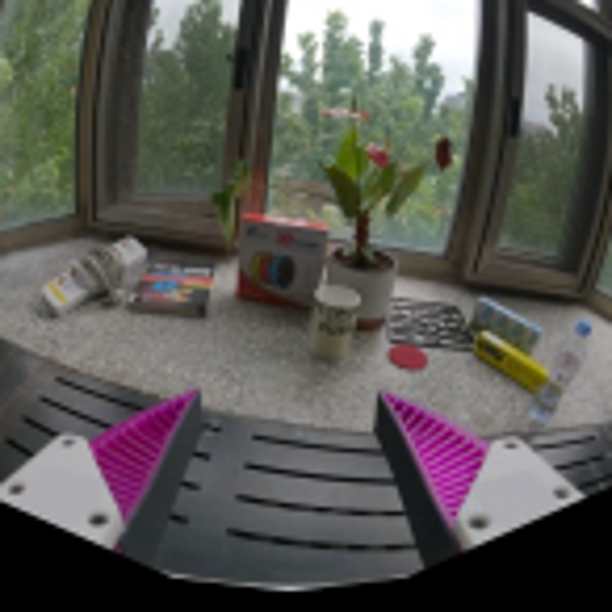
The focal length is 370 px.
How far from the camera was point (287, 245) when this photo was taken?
0.85 m

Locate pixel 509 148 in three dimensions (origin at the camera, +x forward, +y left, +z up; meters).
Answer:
(0.907, -0.624, 0.450)

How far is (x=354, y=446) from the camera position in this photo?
545 mm

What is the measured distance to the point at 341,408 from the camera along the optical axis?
0.62 meters

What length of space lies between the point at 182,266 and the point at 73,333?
0.43 metres

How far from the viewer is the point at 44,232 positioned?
1045 mm

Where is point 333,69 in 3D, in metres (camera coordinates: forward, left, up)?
(0.951, -0.092, 0.716)

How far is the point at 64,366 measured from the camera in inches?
22.74

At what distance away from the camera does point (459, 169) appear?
1.08 m

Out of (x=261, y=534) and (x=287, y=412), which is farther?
(x=287, y=412)

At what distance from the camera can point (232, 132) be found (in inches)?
37.17

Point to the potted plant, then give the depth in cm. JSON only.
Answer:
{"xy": [370, 203], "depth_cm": 81.4}

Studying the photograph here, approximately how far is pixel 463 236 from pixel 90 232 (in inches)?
53.57

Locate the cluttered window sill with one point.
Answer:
(73,329)

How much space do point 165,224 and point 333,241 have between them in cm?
55.1

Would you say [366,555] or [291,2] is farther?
[291,2]

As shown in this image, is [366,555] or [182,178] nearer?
[366,555]

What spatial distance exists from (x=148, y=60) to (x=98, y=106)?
9.03 inches

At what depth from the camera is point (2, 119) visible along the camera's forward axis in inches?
29.34
